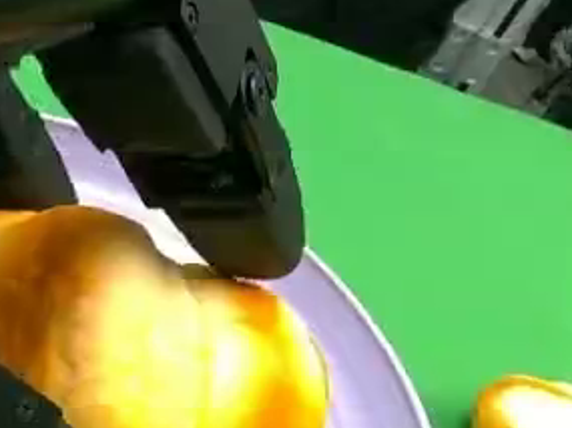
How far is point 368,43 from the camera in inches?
36.29

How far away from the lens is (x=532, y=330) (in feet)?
1.125

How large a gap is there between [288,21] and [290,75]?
452 mm

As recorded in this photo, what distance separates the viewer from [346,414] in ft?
0.771

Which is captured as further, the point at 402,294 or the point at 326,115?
the point at 326,115

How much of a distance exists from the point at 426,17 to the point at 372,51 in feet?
0.225

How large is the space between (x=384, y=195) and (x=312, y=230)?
6.6 centimetres

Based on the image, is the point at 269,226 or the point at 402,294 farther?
the point at 402,294

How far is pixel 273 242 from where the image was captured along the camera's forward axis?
0.152 metres

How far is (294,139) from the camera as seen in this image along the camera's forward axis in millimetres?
386

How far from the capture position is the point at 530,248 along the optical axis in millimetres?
407

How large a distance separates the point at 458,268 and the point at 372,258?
0.153 feet

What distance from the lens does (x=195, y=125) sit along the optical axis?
4.92 inches

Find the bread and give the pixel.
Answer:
(149, 368)

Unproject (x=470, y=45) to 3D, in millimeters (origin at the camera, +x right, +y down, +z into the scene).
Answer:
(207, -193, 948)

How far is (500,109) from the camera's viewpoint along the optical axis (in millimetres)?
568

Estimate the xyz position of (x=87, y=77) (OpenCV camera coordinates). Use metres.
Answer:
(-0.031, -0.021, 0.120)
